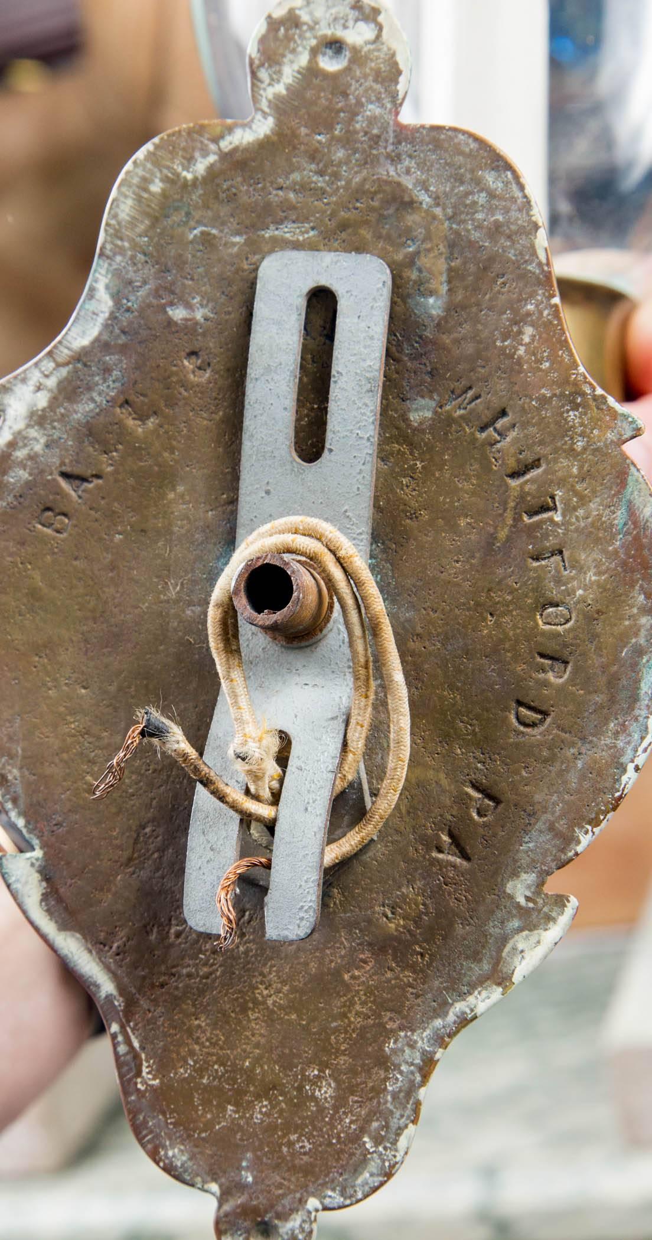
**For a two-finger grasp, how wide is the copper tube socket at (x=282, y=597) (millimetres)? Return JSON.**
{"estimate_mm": 11}

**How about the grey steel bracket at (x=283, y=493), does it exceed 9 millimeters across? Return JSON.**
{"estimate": true}

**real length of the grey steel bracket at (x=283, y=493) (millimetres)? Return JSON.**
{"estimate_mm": 101}

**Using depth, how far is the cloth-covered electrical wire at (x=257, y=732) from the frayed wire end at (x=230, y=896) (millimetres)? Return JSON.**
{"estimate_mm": 23}

